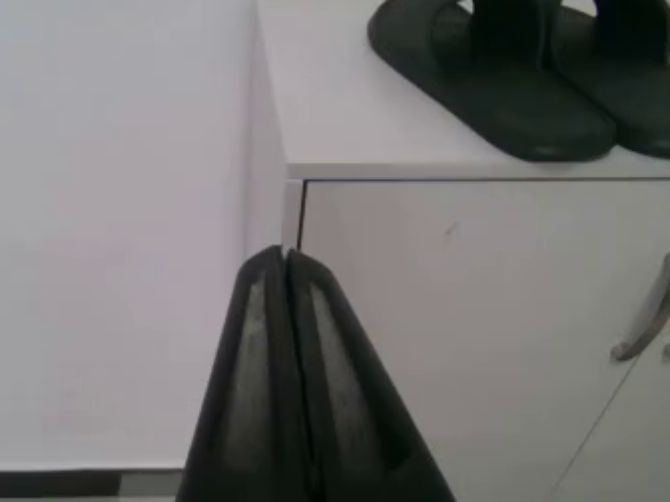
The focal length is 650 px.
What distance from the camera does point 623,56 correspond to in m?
0.437

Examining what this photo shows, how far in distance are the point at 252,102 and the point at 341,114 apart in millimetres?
209

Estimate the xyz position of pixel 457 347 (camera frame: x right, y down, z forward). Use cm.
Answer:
(7.5, 6.1, 42.8)

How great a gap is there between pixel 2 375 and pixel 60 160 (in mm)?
320

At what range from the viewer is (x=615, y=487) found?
574 mm

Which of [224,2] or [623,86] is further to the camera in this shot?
[224,2]

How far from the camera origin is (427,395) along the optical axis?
0.453 meters

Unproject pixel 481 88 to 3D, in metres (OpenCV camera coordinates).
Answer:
(0.078, -0.088, 0.386)

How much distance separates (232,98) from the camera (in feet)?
1.938

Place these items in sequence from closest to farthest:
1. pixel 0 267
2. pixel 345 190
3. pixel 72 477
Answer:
1. pixel 345 190
2. pixel 0 267
3. pixel 72 477

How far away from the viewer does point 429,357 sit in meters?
0.429

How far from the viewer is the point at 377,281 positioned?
380 mm

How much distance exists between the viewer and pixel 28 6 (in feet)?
1.687

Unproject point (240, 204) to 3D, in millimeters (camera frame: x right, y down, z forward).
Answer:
(-96, -47, 657)

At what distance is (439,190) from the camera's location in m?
0.348

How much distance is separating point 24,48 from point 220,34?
0.164 meters

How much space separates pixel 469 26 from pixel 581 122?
0.118 metres

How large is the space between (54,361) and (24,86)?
0.347 metres

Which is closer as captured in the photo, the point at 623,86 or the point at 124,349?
the point at 623,86

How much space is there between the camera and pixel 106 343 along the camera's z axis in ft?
2.439

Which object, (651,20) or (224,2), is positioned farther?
(224,2)

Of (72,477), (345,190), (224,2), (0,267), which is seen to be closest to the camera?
(345,190)

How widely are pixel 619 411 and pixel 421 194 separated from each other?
26.7 cm
